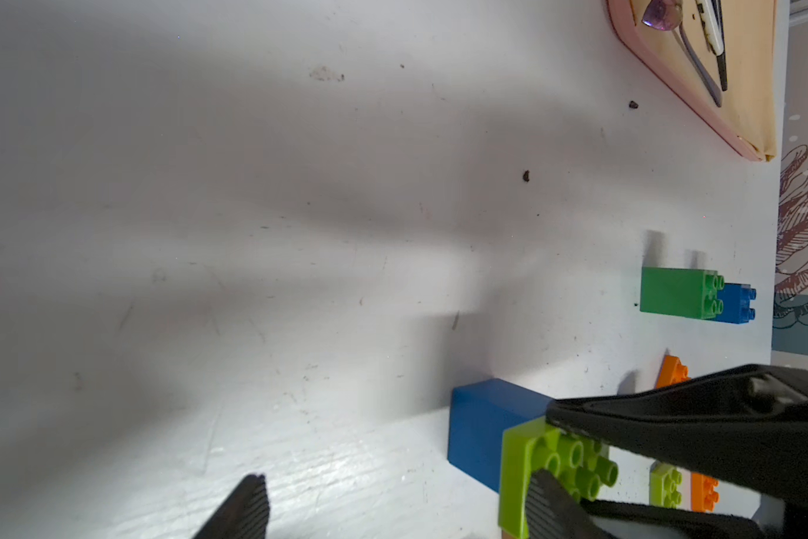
Tell me the sideways offset of the blue brick seen at <484, 427> relative to the end effector. (in cm) Answer in JSON. Count right as positive.
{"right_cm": 3.8}
Report the distance the blue brick seen at <484, 427> lies ahead of the fingertips along the gripper's heading. (in cm) Answer in JSON.
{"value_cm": 5.5}
